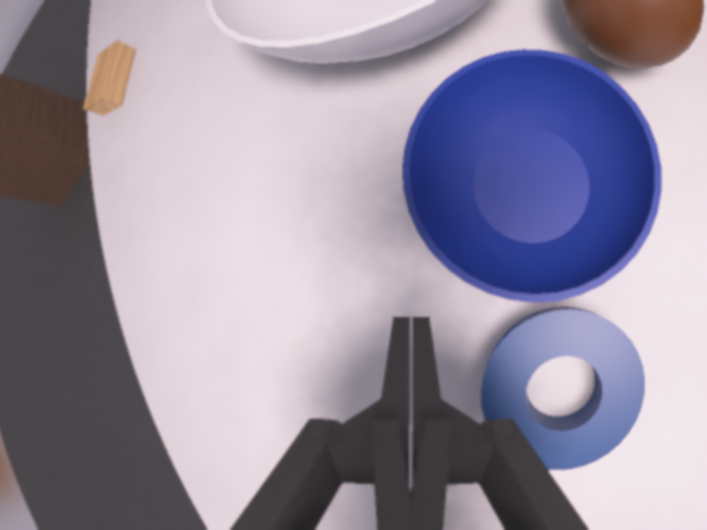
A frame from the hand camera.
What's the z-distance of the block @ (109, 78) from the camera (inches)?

11 in

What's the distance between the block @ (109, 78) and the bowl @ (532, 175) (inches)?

14 in

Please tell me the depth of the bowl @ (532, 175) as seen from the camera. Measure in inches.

6 in

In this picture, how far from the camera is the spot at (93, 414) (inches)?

60 in

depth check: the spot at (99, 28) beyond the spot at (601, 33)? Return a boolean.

true

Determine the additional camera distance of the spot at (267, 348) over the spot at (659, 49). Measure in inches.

4 in

